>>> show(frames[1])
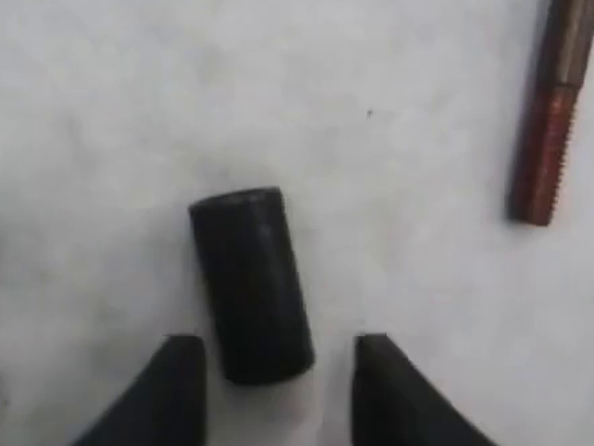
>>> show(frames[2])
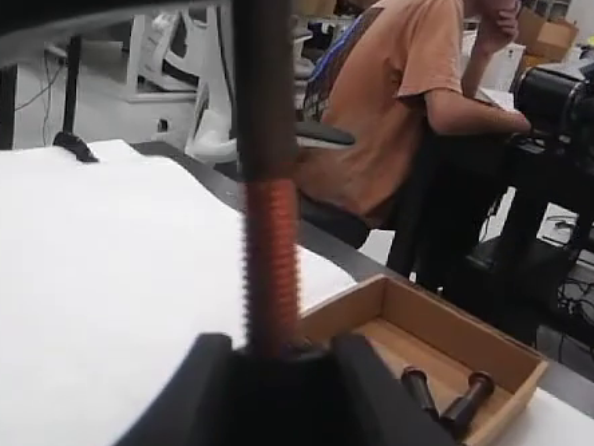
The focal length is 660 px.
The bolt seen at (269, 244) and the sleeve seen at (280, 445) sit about 32 mm from each other.
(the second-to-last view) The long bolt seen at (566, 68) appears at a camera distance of 138 mm.
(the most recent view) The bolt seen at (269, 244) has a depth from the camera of 105 mm.
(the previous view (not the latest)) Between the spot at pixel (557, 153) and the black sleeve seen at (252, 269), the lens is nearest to the black sleeve seen at (252, 269).
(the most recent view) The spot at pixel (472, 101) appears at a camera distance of 1390 mm.
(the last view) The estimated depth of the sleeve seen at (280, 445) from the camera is 105 mm.
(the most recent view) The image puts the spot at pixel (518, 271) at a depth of 1809 mm.
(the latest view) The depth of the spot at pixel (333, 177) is 1661 mm.
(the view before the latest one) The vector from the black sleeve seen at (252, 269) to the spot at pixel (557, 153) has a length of 72 mm.
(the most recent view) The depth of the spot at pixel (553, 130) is 1079 mm.
